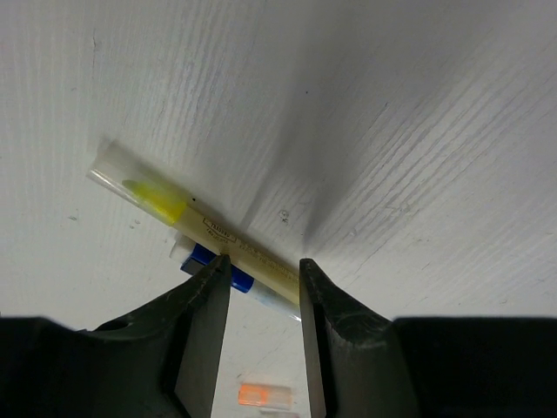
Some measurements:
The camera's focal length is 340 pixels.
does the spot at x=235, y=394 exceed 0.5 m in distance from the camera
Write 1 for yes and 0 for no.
0
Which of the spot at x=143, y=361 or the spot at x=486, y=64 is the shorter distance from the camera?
The spot at x=143, y=361.
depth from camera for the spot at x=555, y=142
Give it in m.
0.107 m.
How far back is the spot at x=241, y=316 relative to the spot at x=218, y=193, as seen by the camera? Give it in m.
0.065 m.
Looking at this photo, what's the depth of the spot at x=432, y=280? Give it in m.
0.160 m.
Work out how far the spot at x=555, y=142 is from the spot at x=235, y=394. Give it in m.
0.297 m.
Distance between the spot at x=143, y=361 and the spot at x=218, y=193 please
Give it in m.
0.084 m.
